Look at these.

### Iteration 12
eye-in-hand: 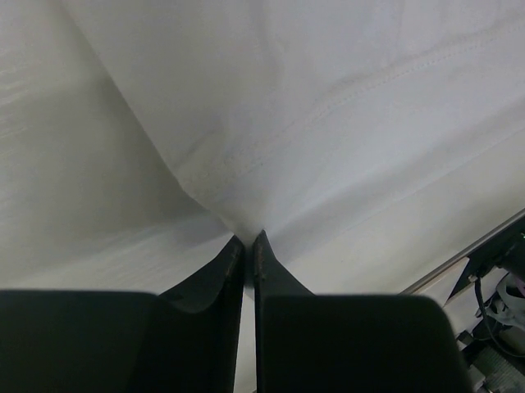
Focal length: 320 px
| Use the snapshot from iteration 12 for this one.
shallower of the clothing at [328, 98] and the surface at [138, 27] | The surface at [138, 27]. |
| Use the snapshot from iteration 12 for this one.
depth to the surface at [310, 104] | 0.15 metres. |

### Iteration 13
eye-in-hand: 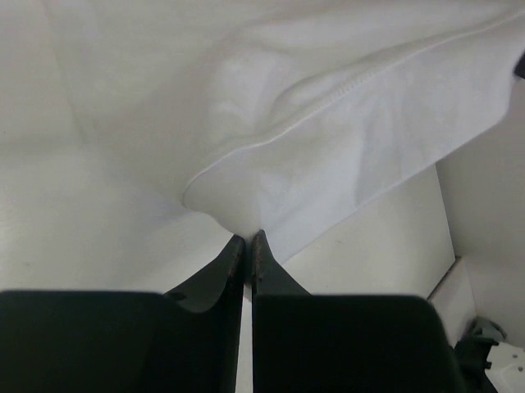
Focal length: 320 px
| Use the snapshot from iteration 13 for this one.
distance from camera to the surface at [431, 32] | 0.23 metres. |
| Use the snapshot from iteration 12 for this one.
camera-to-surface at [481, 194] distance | 0.32 metres. |

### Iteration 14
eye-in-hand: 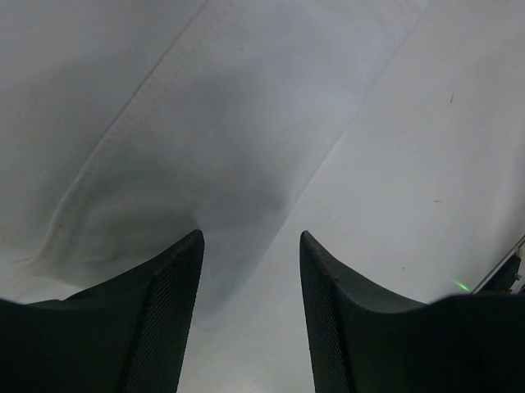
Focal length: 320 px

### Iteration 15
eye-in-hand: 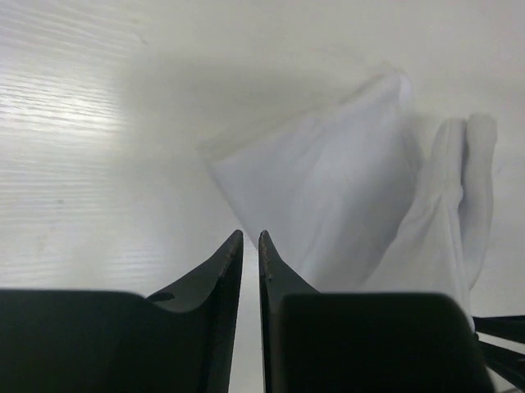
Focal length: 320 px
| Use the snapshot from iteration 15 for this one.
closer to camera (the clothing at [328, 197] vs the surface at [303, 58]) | The surface at [303, 58]. |
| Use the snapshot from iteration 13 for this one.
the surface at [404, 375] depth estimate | 0.03 metres. |
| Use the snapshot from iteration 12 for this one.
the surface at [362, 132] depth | 0.17 metres. |
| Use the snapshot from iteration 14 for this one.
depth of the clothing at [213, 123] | 0.15 metres. |
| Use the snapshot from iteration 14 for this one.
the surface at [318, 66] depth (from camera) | 0.17 metres. |
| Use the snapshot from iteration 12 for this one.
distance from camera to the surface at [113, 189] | 0.12 metres. |
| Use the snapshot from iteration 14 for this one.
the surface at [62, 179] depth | 0.12 metres. |
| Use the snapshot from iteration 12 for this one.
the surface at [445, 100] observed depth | 0.19 metres. |
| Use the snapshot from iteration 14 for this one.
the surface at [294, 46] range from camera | 0.15 metres. |
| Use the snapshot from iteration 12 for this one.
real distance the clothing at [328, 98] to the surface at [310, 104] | 0.01 metres. |
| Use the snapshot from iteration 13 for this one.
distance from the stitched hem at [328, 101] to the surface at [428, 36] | 0.10 metres. |
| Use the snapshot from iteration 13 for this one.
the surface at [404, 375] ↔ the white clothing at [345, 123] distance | 0.18 metres. |
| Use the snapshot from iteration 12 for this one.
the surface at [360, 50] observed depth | 0.14 metres. |
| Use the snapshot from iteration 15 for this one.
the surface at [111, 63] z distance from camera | 0.20 metres. |
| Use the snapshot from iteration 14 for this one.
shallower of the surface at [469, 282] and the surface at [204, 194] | The surface at [204, 194]. |
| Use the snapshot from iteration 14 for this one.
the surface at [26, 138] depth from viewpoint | 0.11 metres. |
